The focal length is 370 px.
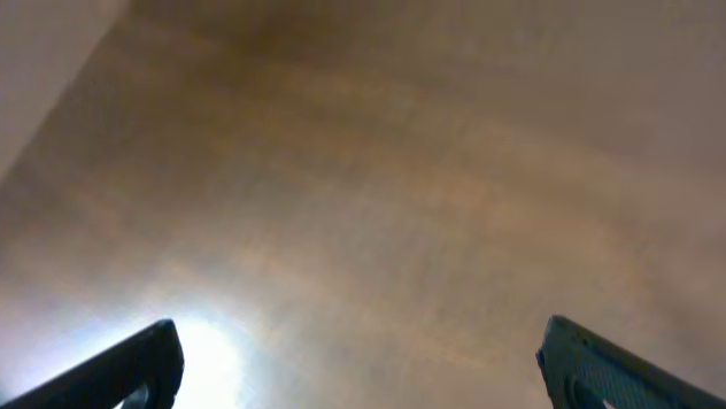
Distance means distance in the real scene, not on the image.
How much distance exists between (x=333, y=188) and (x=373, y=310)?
101 mm

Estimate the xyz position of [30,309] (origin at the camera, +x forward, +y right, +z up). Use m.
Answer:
(0.348, -0.312, -0.099)

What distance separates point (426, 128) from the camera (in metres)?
0.30

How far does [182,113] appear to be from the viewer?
376 mm

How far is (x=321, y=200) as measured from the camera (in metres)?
0.30

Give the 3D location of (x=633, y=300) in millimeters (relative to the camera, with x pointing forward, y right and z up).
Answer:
(222, 164, -58)

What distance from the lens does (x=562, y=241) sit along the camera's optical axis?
9.57 inches

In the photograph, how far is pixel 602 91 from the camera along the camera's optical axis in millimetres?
267

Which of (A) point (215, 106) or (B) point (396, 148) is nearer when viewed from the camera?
(B) point (396, 148)

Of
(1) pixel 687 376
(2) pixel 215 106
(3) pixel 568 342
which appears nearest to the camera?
(3) pixel 568 342

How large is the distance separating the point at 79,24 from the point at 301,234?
0.39 meters

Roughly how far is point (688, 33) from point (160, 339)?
36.6cm

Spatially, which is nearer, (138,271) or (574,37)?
(574,37)

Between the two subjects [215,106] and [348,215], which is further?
[215,106]

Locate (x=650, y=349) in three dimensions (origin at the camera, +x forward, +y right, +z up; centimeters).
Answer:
(21.2, 16.7, -8.4)

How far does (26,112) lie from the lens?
0.42m

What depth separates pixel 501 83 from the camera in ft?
0.95

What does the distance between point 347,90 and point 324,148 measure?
0.191ft

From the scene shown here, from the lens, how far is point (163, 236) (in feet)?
1.09

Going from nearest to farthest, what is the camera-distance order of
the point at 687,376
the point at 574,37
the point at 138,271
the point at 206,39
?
the point at 687,376, the point at 574,37, the point at 138,271, the point at 206,39

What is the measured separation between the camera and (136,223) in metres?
0.35

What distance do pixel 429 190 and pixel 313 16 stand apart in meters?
0.22

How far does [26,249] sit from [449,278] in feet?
1.37
